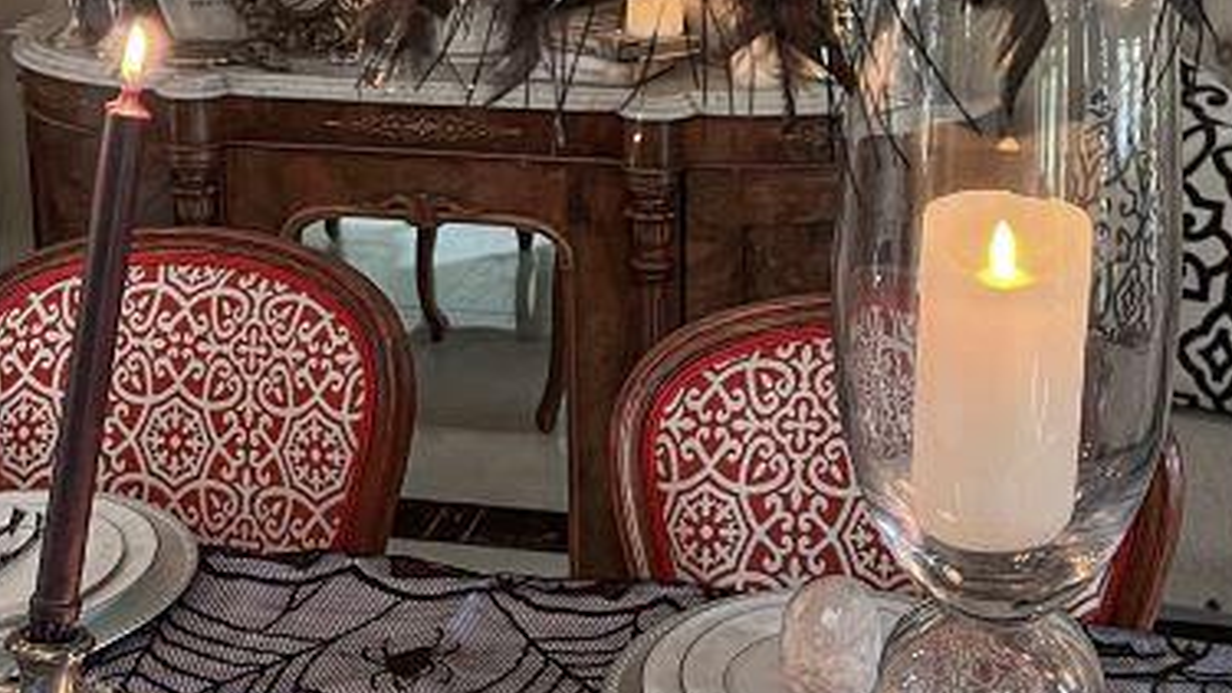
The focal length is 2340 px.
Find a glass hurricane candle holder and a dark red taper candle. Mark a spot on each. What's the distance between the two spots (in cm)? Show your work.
Glass hurricane candle holder: pixel (1003, 668), depth ~ 101.4 cm
Dark red taper candle: pixel (93, 349), depth ~ 100.2 cm
Offset across the image ~ 41.5 cm
Depth offset = 101.4 - 100.2 = 1.2 cm
Total distance = sqrt(offset across the image**2 + depth offset**2) = sqrt(41.5**2 + 1.2**2) = 41.5 cm
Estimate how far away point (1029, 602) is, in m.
1.006
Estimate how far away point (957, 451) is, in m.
0.946
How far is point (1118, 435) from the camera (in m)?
1.009
